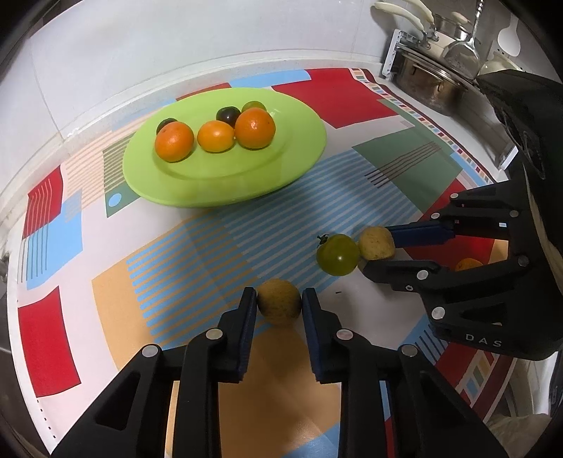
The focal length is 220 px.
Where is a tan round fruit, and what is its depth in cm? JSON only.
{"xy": [278, 305], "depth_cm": 11.3}
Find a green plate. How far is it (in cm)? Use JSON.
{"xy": [211, 182], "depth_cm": 16.6}
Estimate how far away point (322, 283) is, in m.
0.144
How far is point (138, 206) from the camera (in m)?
0.166
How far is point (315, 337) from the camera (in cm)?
8.3
